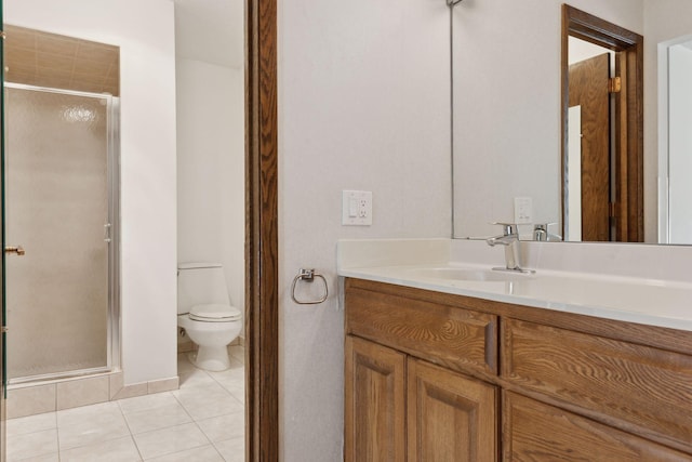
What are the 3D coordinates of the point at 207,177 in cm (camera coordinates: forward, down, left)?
(371, -43, 114)

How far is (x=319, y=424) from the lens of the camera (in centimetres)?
145

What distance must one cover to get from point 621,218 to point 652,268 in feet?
0.57

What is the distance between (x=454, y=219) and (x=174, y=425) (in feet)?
5.68

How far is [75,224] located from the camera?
2.73 metres

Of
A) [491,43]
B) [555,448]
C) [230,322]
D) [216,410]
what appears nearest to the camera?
[555,448]

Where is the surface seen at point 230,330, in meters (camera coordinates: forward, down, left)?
(3.06, 0.67, 0.78)

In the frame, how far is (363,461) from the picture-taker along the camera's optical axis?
4.50ft

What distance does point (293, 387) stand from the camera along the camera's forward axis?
1418 mm

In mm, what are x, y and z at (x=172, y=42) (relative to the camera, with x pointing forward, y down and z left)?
(2773, -1152, 1063)

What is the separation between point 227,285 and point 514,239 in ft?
9.26

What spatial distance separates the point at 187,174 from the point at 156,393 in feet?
5.54

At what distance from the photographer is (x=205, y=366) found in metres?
3.17

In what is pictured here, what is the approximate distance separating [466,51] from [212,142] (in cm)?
254

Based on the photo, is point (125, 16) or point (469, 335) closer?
point (469, 335)

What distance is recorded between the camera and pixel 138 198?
2.68 metres

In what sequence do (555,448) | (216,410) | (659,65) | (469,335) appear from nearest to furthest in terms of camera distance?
(555,448)
(469,335)
(659,65)
(216,410)

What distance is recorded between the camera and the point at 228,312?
3176 mm

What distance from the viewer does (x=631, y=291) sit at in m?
1.10

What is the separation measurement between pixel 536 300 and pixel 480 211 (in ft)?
2.79

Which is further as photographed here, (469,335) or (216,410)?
(216,410)

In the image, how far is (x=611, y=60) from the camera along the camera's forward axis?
1349 millimetres
